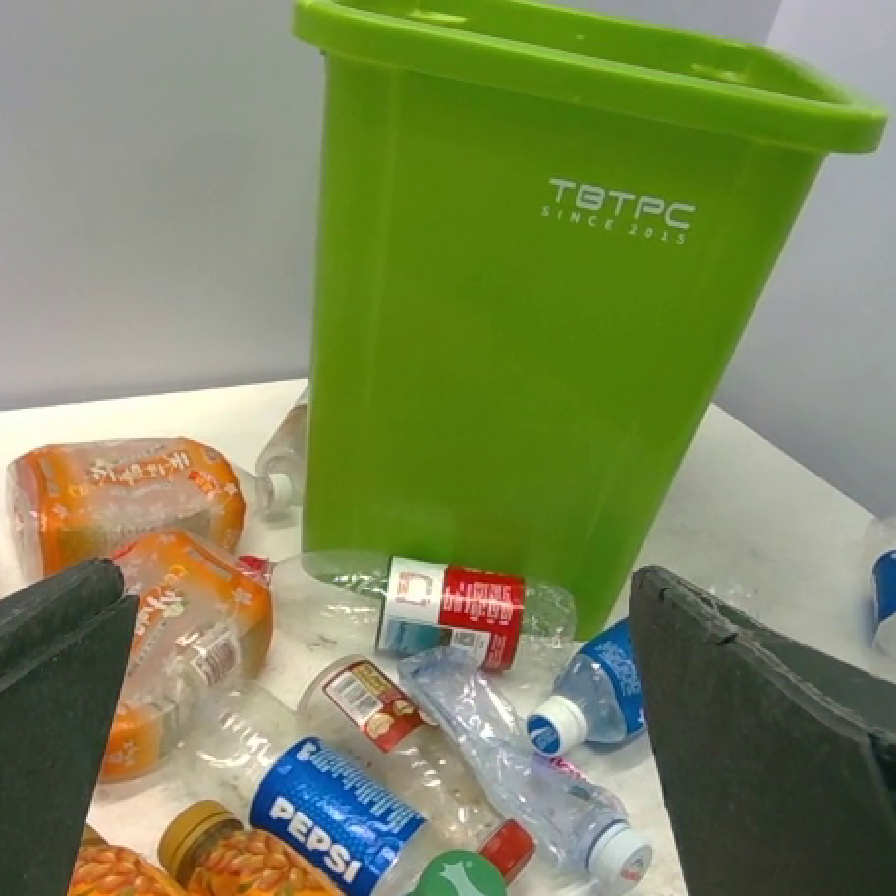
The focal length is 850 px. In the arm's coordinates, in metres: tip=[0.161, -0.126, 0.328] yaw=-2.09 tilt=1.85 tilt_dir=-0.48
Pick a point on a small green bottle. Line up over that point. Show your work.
Small green bottle: at (468, 893)
Spot straight below the gripper: below the picture
Error right in the picture ~ 0.053 m
Error up in the picture ~ 0.041 m
Picture right, in the arm's axes = (cos(yaw), sin(yaw)) = (cos(-2.09), sin(-2.09)) = (-0.496, -0.868)
Picture up, in the arm's axes = (-sin(yaw), cos(yaw)) = (0.868, -0.496)
Move = error right * picture right + error up * picture up = 0.053 * (-0.496, -0.868) + 0.041 * (0.868, -0.496) = (0.009, -0.066) m
Goal = tip + move = (0.161, -0.126) + (0.009, -0.066) = (0.170, -0.192) m
Length of the move = sqrt(0.009**2 + (-0.066)**2) = 0.067 m
Lined up to begin with (within 0.02 m)? 0.067 >= 0.02, so no
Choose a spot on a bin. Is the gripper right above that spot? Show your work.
Bin: at (572, 156)
Spot straight below the gripper: below the picture
Error right in the picture ~ 0.086 m
Error up in the picture ~ 0.327 m
Picture right, in the arm's axes = (cos(yaw), sin(yaw)) = (cos(-2.09), sin(-2.09)) = (-0.496, -0.868)
Picture up, in the arm's axes = (-sin(yaw), cos(yaw)) = (0.868, -0.496)
Move = error right * picture right + error up * picture up = 0.086 * (-0.496, -0.868) + 0.327 * (0.868, -0.496) = (0.241, -0.237) m
Goal = tip + move = (0.161, -0.126) + (0.241, -0.237) = (0.402, -0.363) m
Length of the move = sqrt(0.241**2 + (-0.237)**2) = 0.338 m
Lined up (within 0.02 m)? 0.338 >= 0.02, so no
